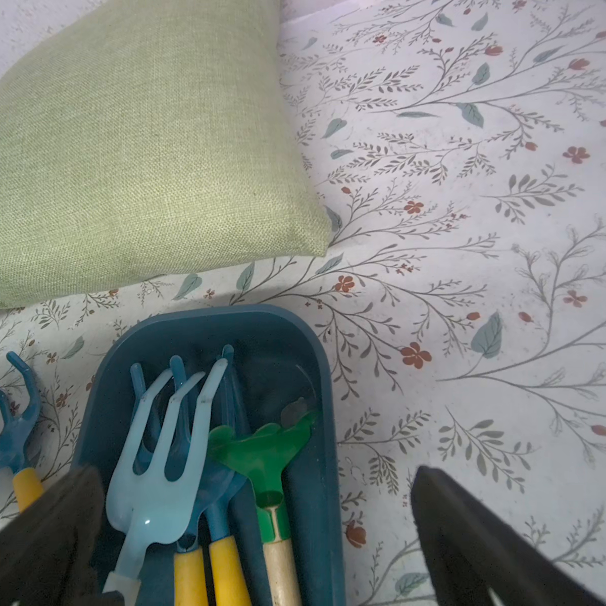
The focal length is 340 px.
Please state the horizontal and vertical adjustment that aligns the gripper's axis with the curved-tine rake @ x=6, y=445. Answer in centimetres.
left by 22.8 / down by 16.2
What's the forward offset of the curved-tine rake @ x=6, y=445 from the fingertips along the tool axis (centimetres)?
15.4
